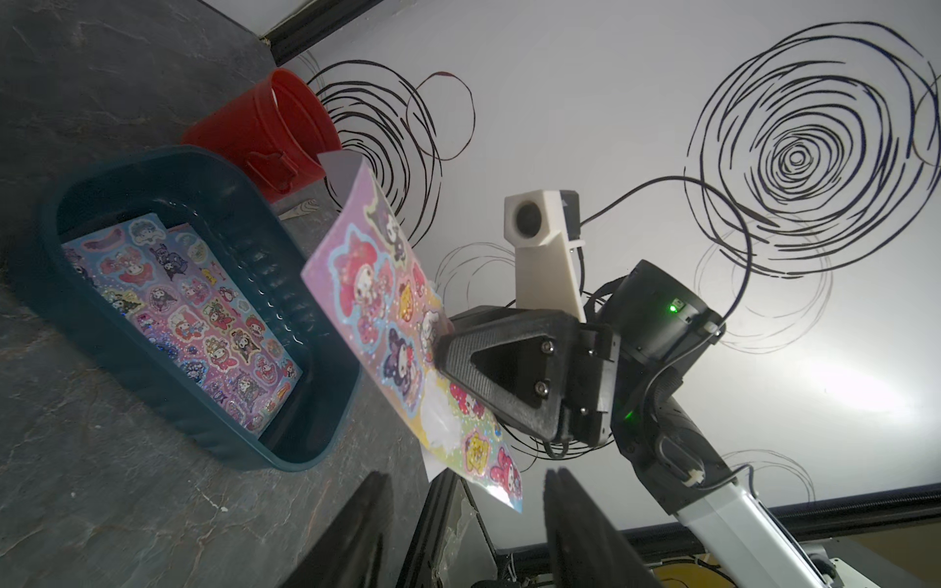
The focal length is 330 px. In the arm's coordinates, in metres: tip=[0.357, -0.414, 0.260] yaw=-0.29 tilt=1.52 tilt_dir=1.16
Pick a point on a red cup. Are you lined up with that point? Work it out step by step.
Red cup: at (265, 133)
Going straight down, the gripper lands: left of the picture
Error right in the picture ≈ -0.111 m, ignoring height (the point only appears right of the landing spot because of the viewpoint)
Error up in the picture ≈ 0.273 m
Picture right, in the arm's axes = (cos(yaw), sin(yaw)) = (cos(-0.29), sin(-0.29)) = (0.958, -0.286)
Picture up, in the arm's axes = (-sin(yaw), cos(yaw)) = (0.286, 0.958)
Move = error right * picture right + error up * picture up = -0.111 * (0.958, -0.286) + 0.273 * (0.286, 0.958) = (-0.028, 0.293) m
Target = tip + move = (0.357, -0.414) + (-0.028, 0.293) = (0.329, -0.121) m
Distance to move = sqrt((-0.028)^2 + 0.293^2) = 0.294 m
Lined up (within 0.02 m)? 0.294 >= 0.02, so no
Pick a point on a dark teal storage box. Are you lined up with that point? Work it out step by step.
Dark teal storage box: at (167, 376)
Going straight down, the gripper lands: left of the picture
Error right in the picture ≈ -0.024 m, ignoring height (the point only appears right of the landing spot because of the viewpoint)
Error up in the picture ≈ 0.090 m
Picture right, in the arm's axes = (cos(yaw), sin(yaw)) = (cos(-0.29), sin(-0.29)) = (0.958, -0.286)
Picture up, in the arm's axes = (-sin(yaw), cos(yaw)) = (0.286, 0.958)
Move = error right * picture right + error up * picture up = -0.024 * (0.958, -0.286) + 0.090 * (0.286, 0.958) = (0.003, 0.093) m
Target = tip + move = (0.357, -0.414) + (0.003, 0.093) = (0.360, -0.321) m
Distance to move = sqrt(0.003^2 + 0.093^2) = 0.093 m
Lined up (within 0.02 m)? 0.093 >= 0.02, so no
